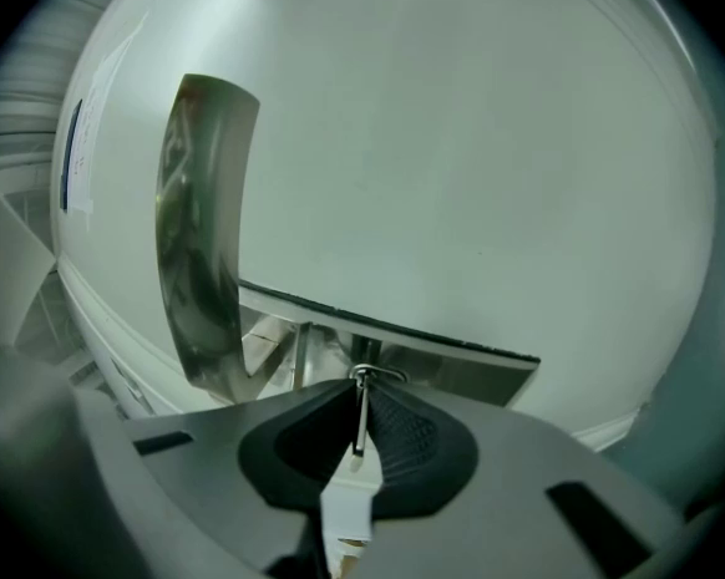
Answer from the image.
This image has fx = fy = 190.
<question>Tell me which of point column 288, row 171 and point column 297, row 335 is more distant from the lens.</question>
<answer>point column 297, row 335</answer>
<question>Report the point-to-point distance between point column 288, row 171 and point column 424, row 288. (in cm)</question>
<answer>9.8</answer>
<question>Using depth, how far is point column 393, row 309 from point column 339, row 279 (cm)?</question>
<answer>3.5</answer>
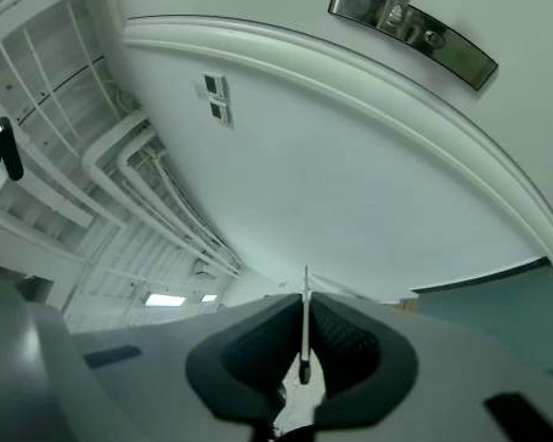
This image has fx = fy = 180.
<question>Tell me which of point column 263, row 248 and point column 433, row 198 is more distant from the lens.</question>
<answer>point column 263, row 248</answer>
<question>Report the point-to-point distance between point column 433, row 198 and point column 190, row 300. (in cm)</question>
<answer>415.6</answer>
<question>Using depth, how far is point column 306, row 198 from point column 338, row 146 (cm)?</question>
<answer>36.1</answer>
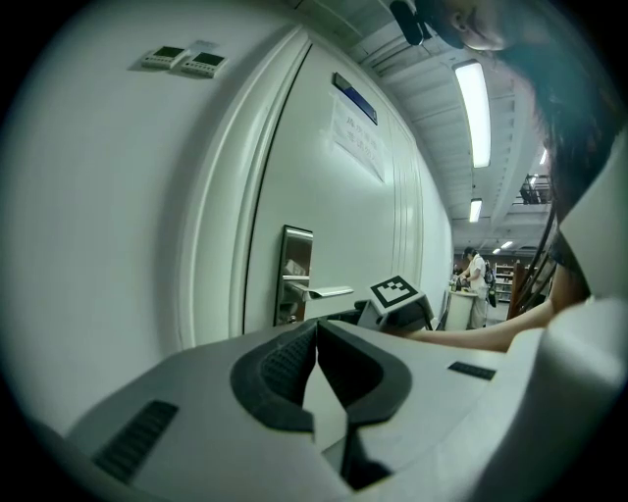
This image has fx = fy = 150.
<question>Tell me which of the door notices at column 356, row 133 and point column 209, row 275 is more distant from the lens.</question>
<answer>door notices at column 356, row 133</answer>
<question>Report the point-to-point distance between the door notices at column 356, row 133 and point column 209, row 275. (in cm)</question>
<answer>60.7</answer>
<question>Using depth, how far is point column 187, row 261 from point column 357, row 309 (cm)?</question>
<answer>25.5</answer>
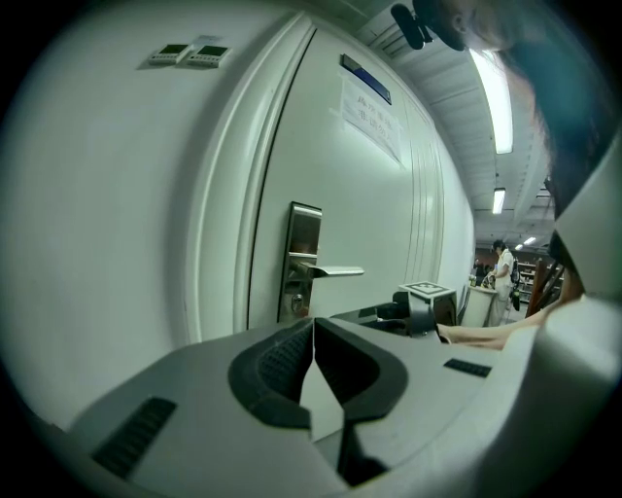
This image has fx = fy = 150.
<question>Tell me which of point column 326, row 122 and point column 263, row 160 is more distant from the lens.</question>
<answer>point column 326, row 122</answer>
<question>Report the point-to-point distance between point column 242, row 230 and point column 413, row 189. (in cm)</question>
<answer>66.8</answer>
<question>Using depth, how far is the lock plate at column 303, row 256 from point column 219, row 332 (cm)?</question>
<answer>21.9</answer>
